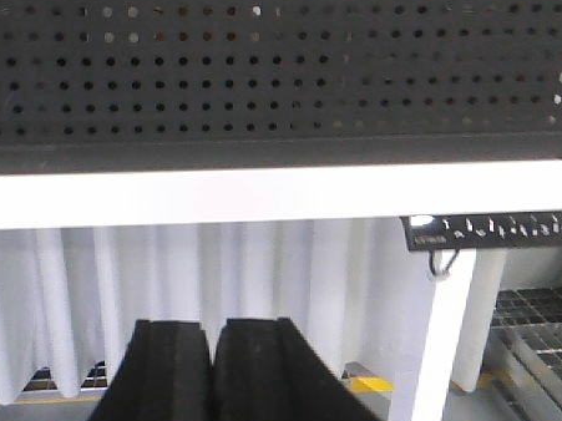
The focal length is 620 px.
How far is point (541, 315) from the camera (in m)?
1.501
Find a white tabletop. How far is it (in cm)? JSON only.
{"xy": [190, 192], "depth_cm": 44.9}
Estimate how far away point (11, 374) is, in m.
1.357
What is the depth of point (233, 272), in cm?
134.3
